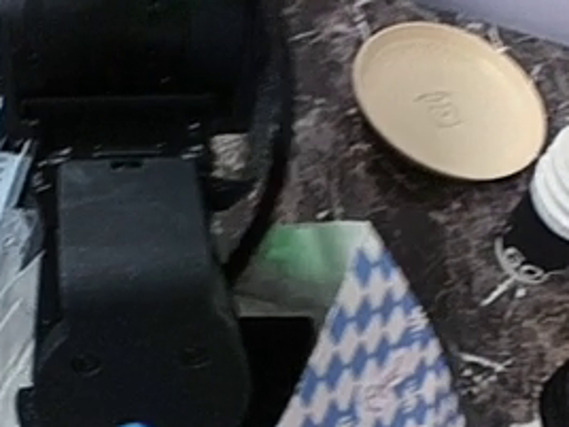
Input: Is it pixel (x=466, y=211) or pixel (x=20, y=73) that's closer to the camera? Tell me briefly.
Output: Looks like pixel (x=20, y=73).
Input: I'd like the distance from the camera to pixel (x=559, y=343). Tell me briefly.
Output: Roughly 0.598 metres.
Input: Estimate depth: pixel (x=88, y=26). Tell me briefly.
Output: Estimated at 0.193 metres.
